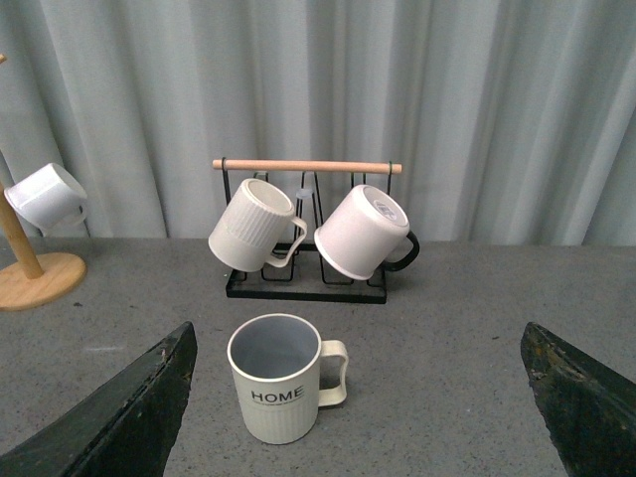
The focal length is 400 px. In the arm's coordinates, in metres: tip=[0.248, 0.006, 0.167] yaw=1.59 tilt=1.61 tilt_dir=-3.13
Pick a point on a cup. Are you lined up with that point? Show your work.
Cup: pixel (276, 350)
Where the gripper would land, going straight down: below the image
Error right in the image: about -0.058 m
Error up in the image: about 0.232 m
Image right, in the arm's axes = (cos(yaw), sin(yaw)) = (cos(1.59), sin(1.59)) = (-0.019, 1.000)
Image up, in the arm's axes = (-sin(yaw), cos(yaw)) = (-1.000, -0.019)
Move = error right * image right + error up * image up = -0.058 * (-0.019, 1.000) + 0.232 * (-1.000, -0.019) = (-0.231, -0.062) m
Target = tip + move = (0.248, 0.006) + (-0.231, -0.062) = (0.017, -0.056) m
Length of the move = sqrt((-0.231)^2 + (-0.062)^2) = 0.239 m
Lined up (within 0.02 m)? 0.239 >= 0.02, so no
